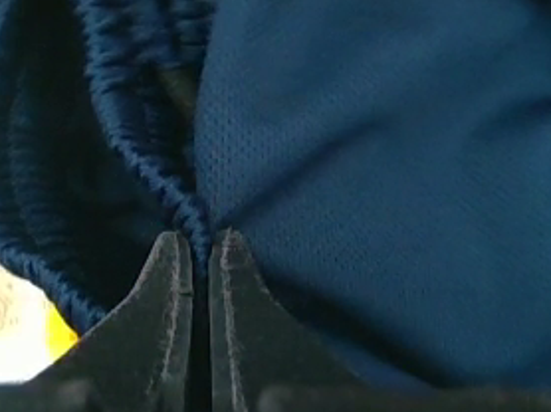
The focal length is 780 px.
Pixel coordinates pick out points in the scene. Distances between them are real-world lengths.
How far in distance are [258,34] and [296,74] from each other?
1.2 cm

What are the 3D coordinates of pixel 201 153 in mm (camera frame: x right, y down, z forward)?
(-14, -10, 150)

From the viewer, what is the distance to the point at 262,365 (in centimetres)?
8.6

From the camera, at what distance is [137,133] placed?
0.154 metres

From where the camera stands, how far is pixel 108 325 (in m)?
0.096

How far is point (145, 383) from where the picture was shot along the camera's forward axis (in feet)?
0.260

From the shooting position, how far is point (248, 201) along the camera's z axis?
15.1cm

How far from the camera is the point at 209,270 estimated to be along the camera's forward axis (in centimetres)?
12.4

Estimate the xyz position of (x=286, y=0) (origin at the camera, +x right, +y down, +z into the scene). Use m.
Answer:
(0.002, -0.044, 0.166)

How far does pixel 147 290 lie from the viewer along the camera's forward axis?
0.111m

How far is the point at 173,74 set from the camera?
16.1 cm

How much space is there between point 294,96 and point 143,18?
3.5 centimetres

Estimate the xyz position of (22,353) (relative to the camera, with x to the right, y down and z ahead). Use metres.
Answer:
(-0.122, 0.071, 0.372)

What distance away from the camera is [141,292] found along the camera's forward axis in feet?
0.360
